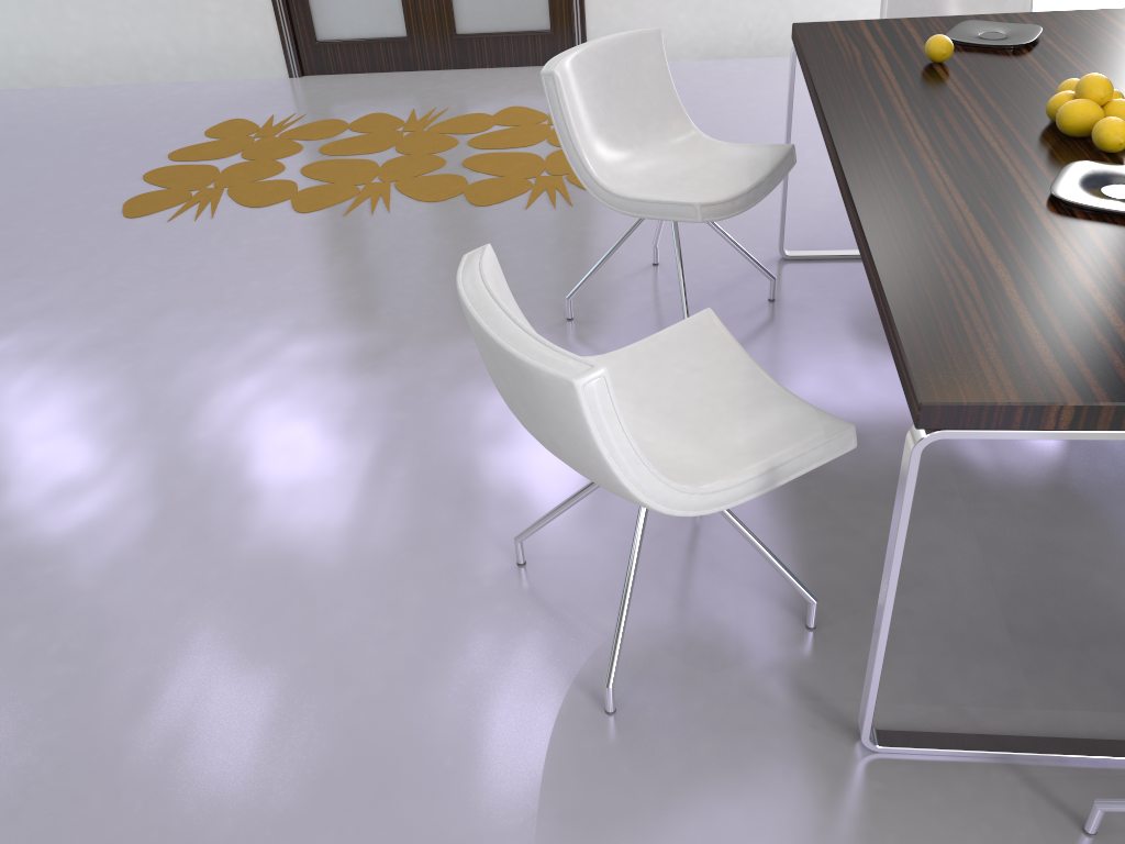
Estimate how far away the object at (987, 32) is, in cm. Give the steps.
Opposite edges: (947, 32), (1038, 38)
Real span ~ 25.2 cm
Span in the image = sqrt((1038 - 947)**2 + (38 - 32)**2) = 91 px
Focal length ~ 970 px
Depth = focal length * real span / span in the image = 970 * 25.2 / 91 = 268.6 cm
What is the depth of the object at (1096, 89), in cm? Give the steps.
Opposite edges: (1074, 90), (1113, 90)
Real span ~ 8.4 cm
Span in the image = 1113 - 1074 = 39 px
Depth = focal length * real span / span in the image = 970 * 8.4 / 39 = 208.9 cm
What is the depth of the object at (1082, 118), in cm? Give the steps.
Opposite edges: (1055, 116), (1104, 116)
Real span ~ 10.4 cm
Span in the image = 1104 - 1055 = 49 px
Depth = focal length * real span / span in the image = 970 * 10.4 / 49 = 205.9 cm
